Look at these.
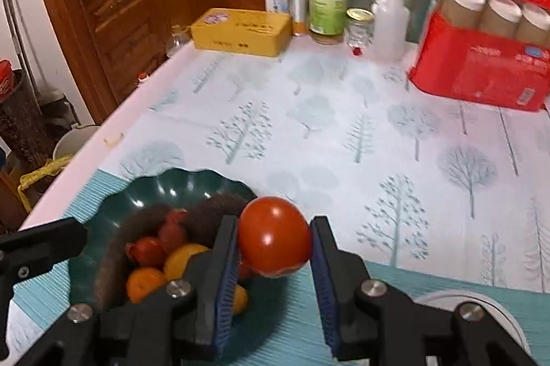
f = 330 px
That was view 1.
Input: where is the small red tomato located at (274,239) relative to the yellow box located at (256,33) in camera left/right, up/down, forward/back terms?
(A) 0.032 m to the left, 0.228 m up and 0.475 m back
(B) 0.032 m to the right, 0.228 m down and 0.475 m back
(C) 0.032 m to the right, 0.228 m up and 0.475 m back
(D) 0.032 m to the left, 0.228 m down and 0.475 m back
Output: (B)
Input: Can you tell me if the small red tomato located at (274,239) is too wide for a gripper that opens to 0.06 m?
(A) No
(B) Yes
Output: (A)
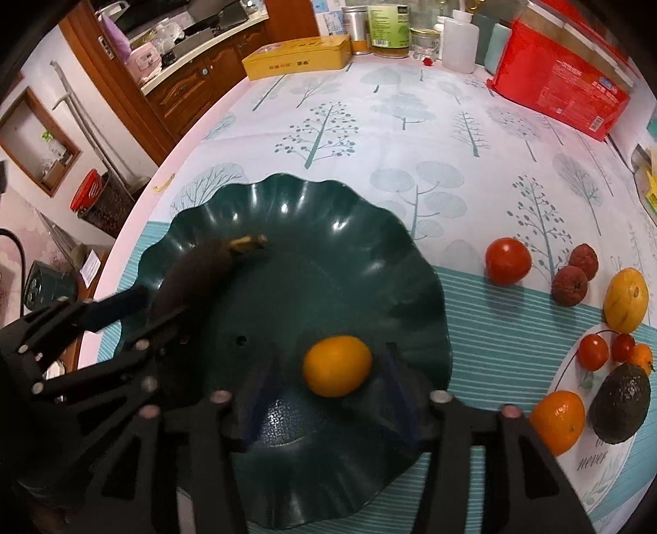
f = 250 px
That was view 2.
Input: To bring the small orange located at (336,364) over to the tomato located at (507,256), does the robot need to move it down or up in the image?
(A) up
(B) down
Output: (A)
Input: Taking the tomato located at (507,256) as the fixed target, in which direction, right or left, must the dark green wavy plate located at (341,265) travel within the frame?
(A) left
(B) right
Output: (B)
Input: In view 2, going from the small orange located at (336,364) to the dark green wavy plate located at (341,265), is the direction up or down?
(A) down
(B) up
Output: (B)
